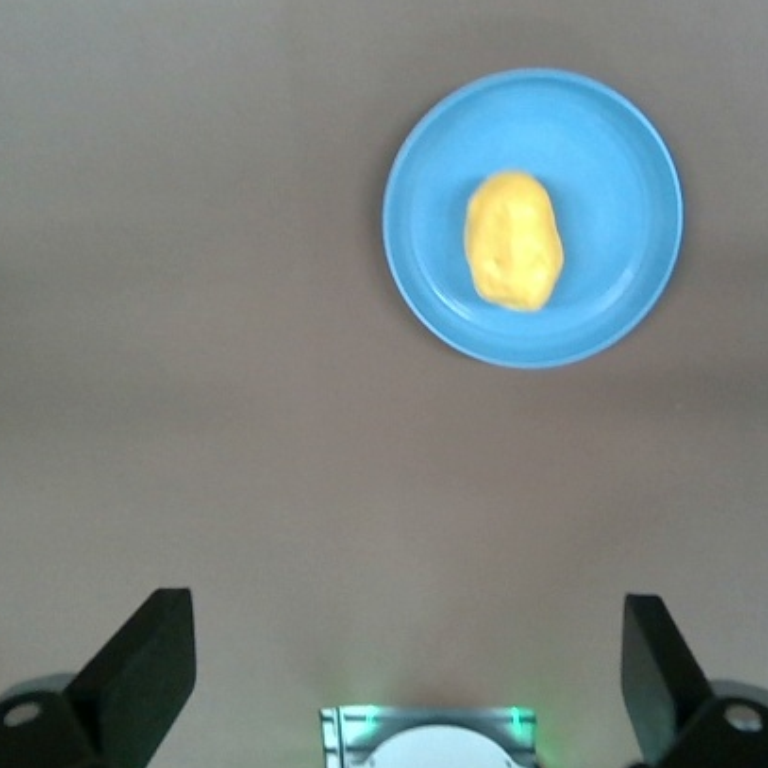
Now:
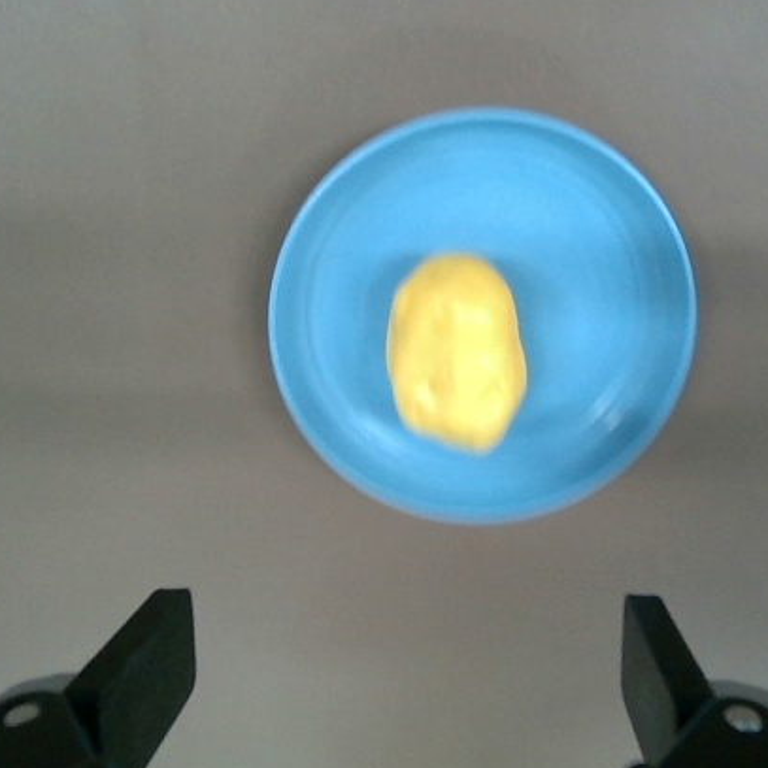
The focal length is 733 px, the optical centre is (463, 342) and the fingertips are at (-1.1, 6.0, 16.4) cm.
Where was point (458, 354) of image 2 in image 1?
[514, 237]
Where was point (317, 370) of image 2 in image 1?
[416, 261]
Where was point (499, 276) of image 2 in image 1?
[541, 188]
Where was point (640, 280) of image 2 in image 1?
[644, 191]
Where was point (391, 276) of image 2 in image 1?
[465, 192]
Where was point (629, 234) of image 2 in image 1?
[635, 158]
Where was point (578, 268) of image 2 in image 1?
[599, 184]
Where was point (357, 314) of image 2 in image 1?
[443, 220]
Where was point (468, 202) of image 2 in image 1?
[518, 139]
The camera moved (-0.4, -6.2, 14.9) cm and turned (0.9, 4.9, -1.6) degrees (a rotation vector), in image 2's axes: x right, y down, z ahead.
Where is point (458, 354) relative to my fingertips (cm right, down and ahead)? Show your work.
In image 1: (514, 237)
Lens distortion: small
Without the rotation = (514, 237) rotated by (-0.9, -4.9, 1.6) degrees = (454, 250)
Disparity in y = 250 - 354 = -104 px
Pixels from centre = 250 - 342 = -92 px
Depth = (focal length × move down - pixels from centre × move ahead) / disparity = (733 × (-6.2) - (-92) × 14.9) / (-104) = (-4544.6 - (-1370.8)) / (-104) = -3173.8 / (-104) = 30.5 cm
Right of the camera = (x - centre x) × depth / focal length = (458 - 463) × 30.5 / 733 = -0.2 cm
Down from the camera = (y - centre y) × depth / focal length = (354 - 342) × 30.5 / 733 = 0.5 cm
Offset = (right, down, depth) - fingertips = (-0.2, 0.5, 30.5) - (-1.1, 6.0, 16.4) = (0.9, -5.5, 14.1) cm
Between the fingers? no
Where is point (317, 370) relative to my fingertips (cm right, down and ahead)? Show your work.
In image 1: (416, 261)
Lens distortion: small
Without the rotation = (416, 261) rotated by (-0.9, -4.9, 1.6) degrees = (355, 270)
Disparity in y = 270 - 370 = -100 px
Pixels from centre = 270 - 342 = -72 px
Depth = (focal length × move down - pixels from centre × move ahead) / disparity = (733 × (-6.2) - (-72) × 14.9) / (-100) = (-4544.6 - (-1072.8)) / (-100) = -3471.8 / (-100) = 34.7 cm
Right of the camera = (x - centre x) × depth / focal length = (317 - 463) × 34.7 / 733 = -6.9 cm
Down from the camera = (y - centre y) × depth / focal length = (370 - 342) × 34.7 / 733 = 1.3 cm
Offset = (right, down, depth) - fingertips = (-6.9, 1.3, 34.7) - (-1.1, 6.0, 16.4) = (-5.8, -4.7, 18.3) cm
Between the fingers? no
